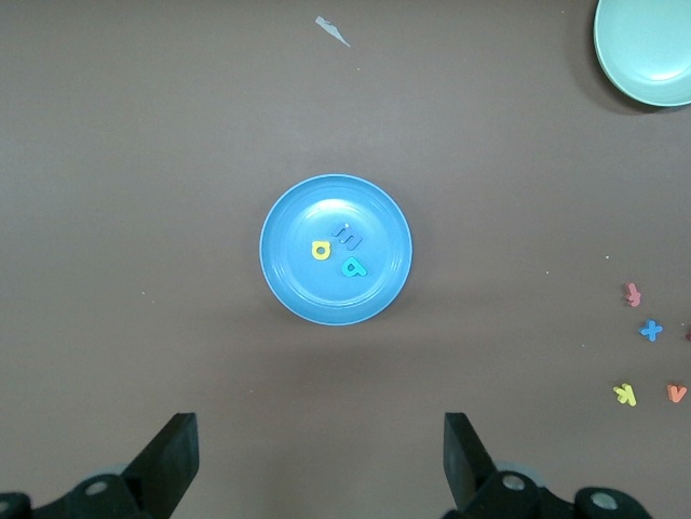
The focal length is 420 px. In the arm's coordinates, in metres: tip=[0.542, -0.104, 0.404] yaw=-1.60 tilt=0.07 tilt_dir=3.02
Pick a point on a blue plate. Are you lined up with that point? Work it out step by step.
Blue plate: at (335, 243)
Where the gripper would land: (343, 263)
Error right in the image ≈ -0.011 m
Error up in the image ≈ 0.026 m
Image right, in the arm's axes = (cos(yaw), sin(yaw)) = (cos(-1.60), sin(-1.60)) = (-0.029, -1.000)
Image up, in the arm's axes = (-sin(yaw), cos(yaw)) = (1.000, -0.029)
Move = error right * image right + error up * image up = -0.011 * (-0.029, -1.000) + 0.026 * (1.000, -0.029) = (0.026, 0.010) m
Target = tip + move = (0.542, -0.104) + (0.026, 0.010) = (0.568, -0.094) m
Distance to move = sqrt(0.026^2 + 0.010^2) = 0.028 m
Lined up (within 0.02 m)? 0.028 >= 0.02, so no
